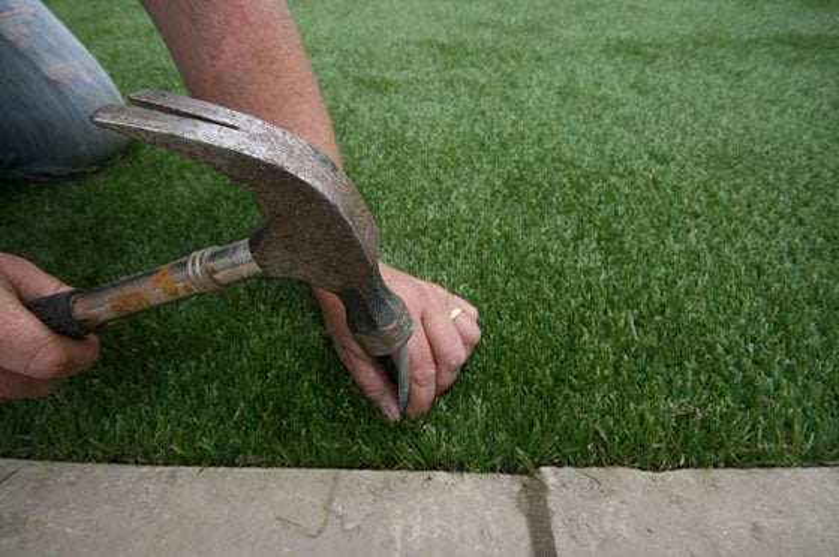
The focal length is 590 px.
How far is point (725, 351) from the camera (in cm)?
32.5
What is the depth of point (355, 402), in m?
0.307
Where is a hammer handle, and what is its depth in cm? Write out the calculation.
Pixel: (147, 291)
Endpoints: (42, 321), (252, 258)
Size in the image = sqrt((252 - 42)**2 + (321 - 258)**2) = 219 px
True size ~ 9.2 cm
Depth = focal length * true size / size in the image = 590 * 9.2 / 219 = 24.8 cm
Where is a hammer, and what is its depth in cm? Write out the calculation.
Pixel: (274, 249)
Endpoints: (92, 117), (403, 303)
Size in the image = sqrt((403 - 92)**2 + (303 - 117)**2) = 362 px
True size ~ 13.4 cm
Depth = focal length * true size / size in the image = 590 * 13.4 / 362 = 21.8 cm
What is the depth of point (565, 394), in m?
0.303
